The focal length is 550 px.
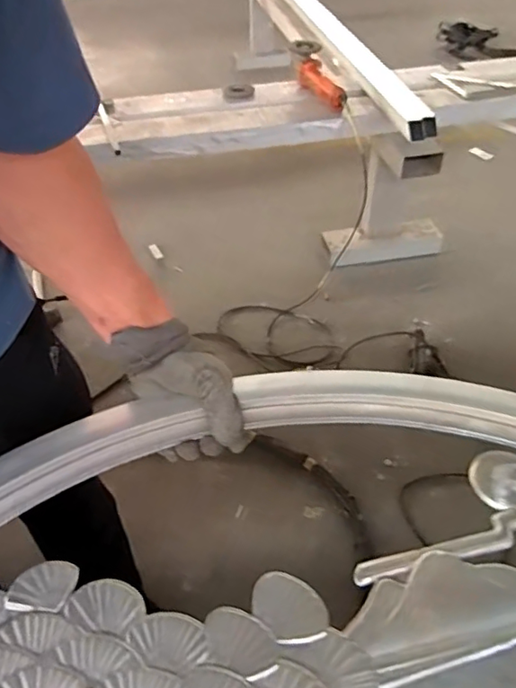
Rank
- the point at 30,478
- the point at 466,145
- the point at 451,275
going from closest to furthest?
the point at 30,478
the point at 451,275
the point at 466,145

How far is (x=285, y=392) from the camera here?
20.35 inches

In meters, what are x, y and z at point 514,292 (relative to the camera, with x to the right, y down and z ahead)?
(0.849, -0.171, 1.817)

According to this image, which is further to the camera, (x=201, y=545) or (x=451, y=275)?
(x=451, y=275)

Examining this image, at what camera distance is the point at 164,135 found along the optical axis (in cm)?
149.8

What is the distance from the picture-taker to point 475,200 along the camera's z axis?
218.2 centimetres

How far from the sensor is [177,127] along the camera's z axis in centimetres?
150.2

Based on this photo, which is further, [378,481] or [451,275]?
[451,275]

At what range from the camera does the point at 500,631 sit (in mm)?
383

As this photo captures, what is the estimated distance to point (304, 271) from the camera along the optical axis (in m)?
1.79

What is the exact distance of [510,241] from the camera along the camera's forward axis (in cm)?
201.4

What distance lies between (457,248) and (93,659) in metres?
1.92

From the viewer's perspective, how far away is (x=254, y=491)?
125.7 cm

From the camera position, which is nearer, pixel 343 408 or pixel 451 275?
pixel 343 408

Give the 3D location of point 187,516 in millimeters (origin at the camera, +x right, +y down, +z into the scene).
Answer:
(-155, 378, 1205)

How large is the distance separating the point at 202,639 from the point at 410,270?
1.69m

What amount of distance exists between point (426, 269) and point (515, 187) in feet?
2.14

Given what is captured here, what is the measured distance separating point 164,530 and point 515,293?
135.0cm

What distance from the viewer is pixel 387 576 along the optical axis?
0.41 m

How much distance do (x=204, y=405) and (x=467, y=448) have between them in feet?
3.20

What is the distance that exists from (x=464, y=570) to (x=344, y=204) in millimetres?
1677

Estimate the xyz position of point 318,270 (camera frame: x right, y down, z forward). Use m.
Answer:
(0.194, -0.234, 1.755)

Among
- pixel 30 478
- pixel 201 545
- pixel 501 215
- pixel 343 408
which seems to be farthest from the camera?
pixel 501 215
